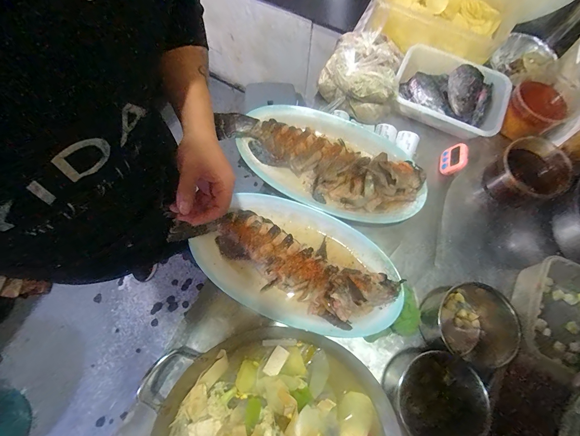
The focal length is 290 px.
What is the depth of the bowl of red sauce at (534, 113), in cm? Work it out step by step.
Endpoints: (506, 110), (567, 110)
Real size ≈ 14.5 cm
Apparent size = 567 − 506 = 61 px
Depth = focal length × real size / apparent size = 290 × 14.5 / 61 = 68.9 cm
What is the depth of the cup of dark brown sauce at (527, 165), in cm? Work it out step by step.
Endpoints: (483, 174), (573, 173)
Real size ≈ 19.5 cm
Apparent size = √((573 − 483)² + (174 − 173)²) = 90 px
Depth = focal length × real size / apparent size = 290 × 19.5 / 90 = 62.8 cm
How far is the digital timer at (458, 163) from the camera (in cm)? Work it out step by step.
Endpoints: (453, 145), (453, 173)
Real size ≈ 6.4 cm
Apparent size = 173 − 145 = 28 px
Depth = focal length × real size / apparent size = 290 × 6.4 / 28 = 66.3 cm
